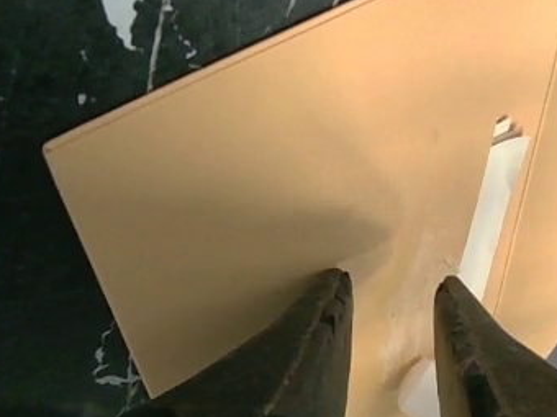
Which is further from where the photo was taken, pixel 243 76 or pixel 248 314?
pixel 248 314

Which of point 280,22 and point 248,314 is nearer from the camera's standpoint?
point 280,22

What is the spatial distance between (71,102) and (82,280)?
30 millimetres

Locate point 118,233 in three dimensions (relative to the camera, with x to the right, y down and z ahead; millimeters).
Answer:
(-21, 3, 103)

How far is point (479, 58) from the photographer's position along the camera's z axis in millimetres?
133

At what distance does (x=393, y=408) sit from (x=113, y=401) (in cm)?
11.9

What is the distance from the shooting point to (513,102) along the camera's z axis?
0.502ft

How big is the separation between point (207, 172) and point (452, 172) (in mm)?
68

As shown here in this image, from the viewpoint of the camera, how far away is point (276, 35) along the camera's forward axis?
100 millimetres

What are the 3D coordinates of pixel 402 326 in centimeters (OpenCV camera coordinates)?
(3.3, 3.1, 18.6)

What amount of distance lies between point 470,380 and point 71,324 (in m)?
0.059

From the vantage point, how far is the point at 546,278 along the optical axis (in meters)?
0.245

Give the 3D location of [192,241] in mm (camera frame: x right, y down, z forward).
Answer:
(-13, 5, 113)

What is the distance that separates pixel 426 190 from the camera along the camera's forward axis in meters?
0.151

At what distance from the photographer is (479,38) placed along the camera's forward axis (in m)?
0.129

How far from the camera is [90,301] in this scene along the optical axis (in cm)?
10.9

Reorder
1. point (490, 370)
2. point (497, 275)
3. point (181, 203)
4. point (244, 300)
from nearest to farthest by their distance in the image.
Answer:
point (490, 370), point (181, 203), point (244, 300), point (497, 275)

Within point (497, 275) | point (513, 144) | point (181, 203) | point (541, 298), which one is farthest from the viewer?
point (541, 298)

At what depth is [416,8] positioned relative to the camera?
0.113 meters

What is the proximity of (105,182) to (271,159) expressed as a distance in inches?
1.07

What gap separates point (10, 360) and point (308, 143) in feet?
0.176

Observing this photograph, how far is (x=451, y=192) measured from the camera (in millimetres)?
159
